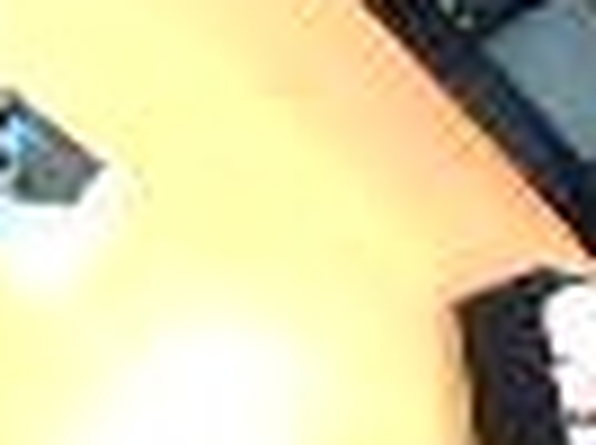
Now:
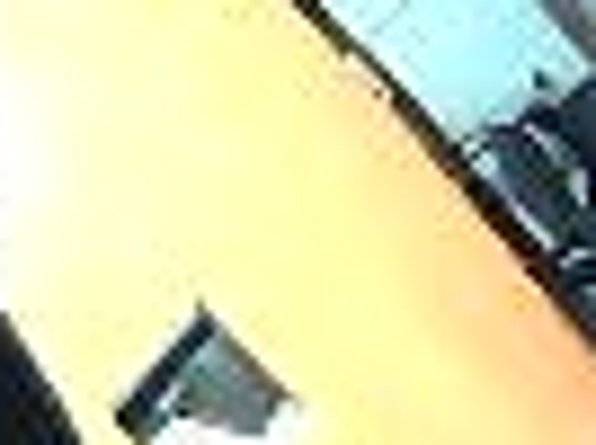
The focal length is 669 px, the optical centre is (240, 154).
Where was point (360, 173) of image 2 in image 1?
out of view
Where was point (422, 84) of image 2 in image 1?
out of view
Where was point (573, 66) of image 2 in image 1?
out of view
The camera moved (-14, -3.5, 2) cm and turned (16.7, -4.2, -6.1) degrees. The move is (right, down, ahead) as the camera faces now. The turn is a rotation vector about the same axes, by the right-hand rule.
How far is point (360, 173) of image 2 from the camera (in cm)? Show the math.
Match in image 1: out of view, so can't triangulate
Depth by eye ~ 92.7 cm
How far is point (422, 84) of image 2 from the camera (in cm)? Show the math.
Match in image 1: out of view, so can't triangulate
Depth by eye ~ 282.7 cm
